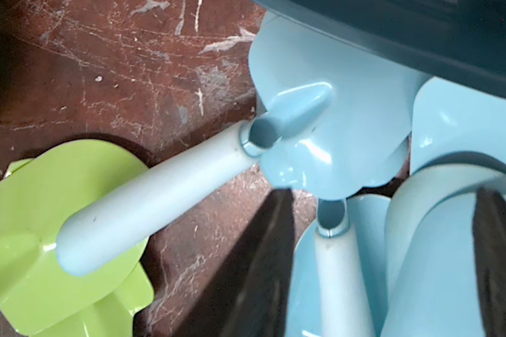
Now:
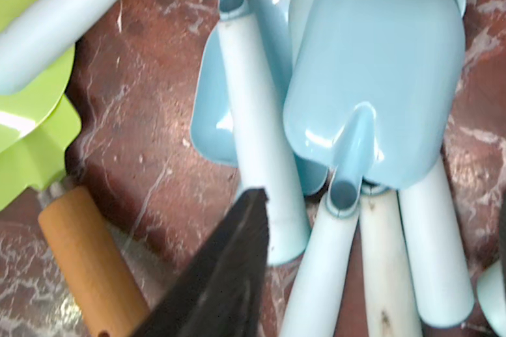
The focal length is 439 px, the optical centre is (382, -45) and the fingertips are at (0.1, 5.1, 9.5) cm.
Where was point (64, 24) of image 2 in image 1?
[152, 216]
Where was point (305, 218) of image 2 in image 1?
out of view
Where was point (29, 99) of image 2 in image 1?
[104, 273]
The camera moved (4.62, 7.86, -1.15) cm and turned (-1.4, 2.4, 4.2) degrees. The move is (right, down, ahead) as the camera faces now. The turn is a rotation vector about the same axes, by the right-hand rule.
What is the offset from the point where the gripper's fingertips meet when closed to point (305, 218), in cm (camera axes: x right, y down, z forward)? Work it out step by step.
In image 1: out of view, so can't triangulate
Depth by eye ≈ 20.4 cm
Right of the camera ≈ -3.6 cm
Down from the camera ≈ 11.4 cm
Offset = (right, down, depth) - fingertips = (-3.6, 11.4, 20.4) - (0.1, 5.1, 9.5) = (-3.7, 6.3, 10.9) cm
Between the fingers? no
